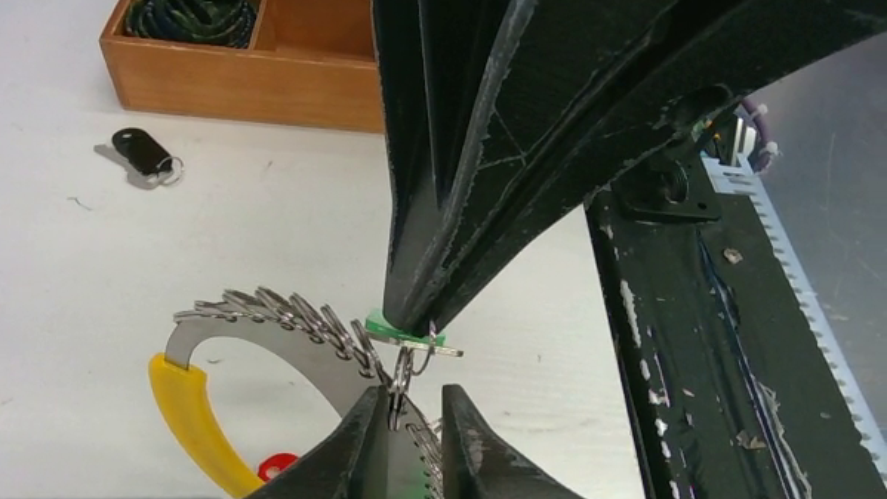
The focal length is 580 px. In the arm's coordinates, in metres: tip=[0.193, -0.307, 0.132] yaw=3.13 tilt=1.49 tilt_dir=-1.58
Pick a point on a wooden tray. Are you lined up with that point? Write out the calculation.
Wooden tray: pixel (305, 71)
Going straight down, the gripper lands at: (411, 409)
Error right in the picture ≈ -0.062 m
Error up in the picture ≈ 0.259 m
Picture right, in the arm's axes = (cos(yaw), sin(yaw)) = (cos(3.13), sin(3.13)) = (-1.000, 0.012)
Picture up, in the arm's axes = (-sin(yaw), cos(yaw)) = (-0.012, -1.000)
Move = error right × picture right + error up × picture up = -0.062 × (-1.000, 0.012) + 0.259 × (-0.012, -1.000) = (0.059, -0.260) m
Target = tip + move = (0.193, -0.307) + (0.059, -0.260) = (0.252, -0.567) m
Length of the move = √(0.059² + (-0.260)²) = 0.267 m
Lined up (within 0.02 m)? 0.267 ≥ 0.02, so no
